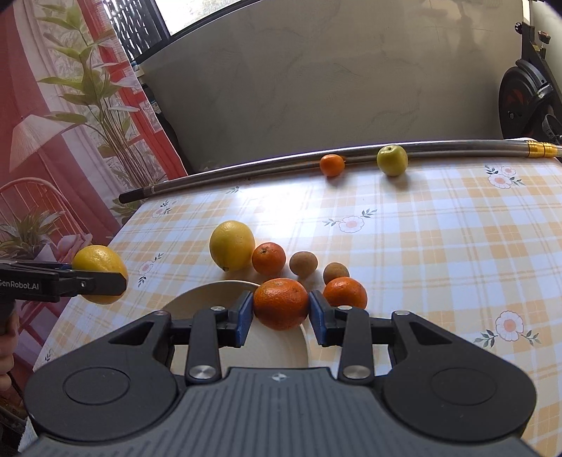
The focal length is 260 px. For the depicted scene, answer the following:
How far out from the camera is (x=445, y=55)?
0.86 metres

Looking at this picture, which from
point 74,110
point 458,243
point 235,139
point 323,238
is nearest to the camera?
point 458,243

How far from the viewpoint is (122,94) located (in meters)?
0.76

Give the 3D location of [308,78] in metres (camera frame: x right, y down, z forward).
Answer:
(0.153, -0.791, 1.183)

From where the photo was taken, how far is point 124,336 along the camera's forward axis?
71 mm

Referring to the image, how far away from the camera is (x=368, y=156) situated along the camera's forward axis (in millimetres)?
398

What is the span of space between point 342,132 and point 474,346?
4.753 ft

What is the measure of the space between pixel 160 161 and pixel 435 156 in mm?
961

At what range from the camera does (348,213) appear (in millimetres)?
331

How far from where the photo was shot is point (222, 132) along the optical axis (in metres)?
1.54

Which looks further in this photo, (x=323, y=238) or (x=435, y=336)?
(x=323, y=238)

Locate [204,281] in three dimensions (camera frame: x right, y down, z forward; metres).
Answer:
(-0.095, 0.063, 0.323)

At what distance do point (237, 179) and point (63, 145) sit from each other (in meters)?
0.67

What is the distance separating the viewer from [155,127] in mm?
921

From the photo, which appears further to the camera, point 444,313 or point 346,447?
point 444,313

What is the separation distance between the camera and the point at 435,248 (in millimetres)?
242

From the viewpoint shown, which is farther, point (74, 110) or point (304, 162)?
point (74, 110)

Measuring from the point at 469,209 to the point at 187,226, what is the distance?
43.3 centimetres

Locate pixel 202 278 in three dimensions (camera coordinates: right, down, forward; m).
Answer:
(-0.100, 0.060, 0.329)

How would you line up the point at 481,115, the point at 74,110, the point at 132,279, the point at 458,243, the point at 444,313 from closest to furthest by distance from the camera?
the point at 444,313, the point at 458,243, the point at 132,279, the point at 74,110, the point at 481,115

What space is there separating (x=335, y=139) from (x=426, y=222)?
4.063 feet

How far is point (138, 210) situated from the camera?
0.58 metres

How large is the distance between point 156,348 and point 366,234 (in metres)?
0.27
